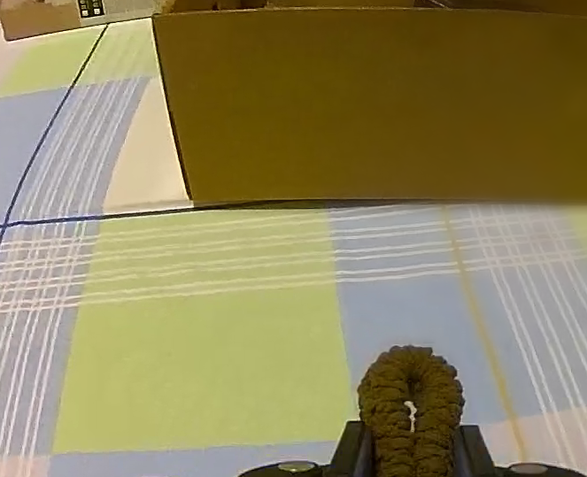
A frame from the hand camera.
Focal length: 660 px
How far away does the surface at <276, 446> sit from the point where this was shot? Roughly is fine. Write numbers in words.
twenty-eight centimetres
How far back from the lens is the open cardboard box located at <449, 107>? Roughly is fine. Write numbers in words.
thirty-four centimetres
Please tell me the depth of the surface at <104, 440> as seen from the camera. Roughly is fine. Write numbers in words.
twenty-nine centimetres
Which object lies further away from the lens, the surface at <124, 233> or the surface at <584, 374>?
the surface at <124, 233>
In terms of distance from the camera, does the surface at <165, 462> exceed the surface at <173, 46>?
no
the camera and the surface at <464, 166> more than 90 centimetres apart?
no
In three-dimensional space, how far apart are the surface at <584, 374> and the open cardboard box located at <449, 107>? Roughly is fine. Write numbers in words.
sixteen centimetres
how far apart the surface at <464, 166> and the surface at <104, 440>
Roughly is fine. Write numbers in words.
twenty-four centimetres
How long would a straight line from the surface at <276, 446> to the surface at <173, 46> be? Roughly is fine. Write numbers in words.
twenty-one centimetres
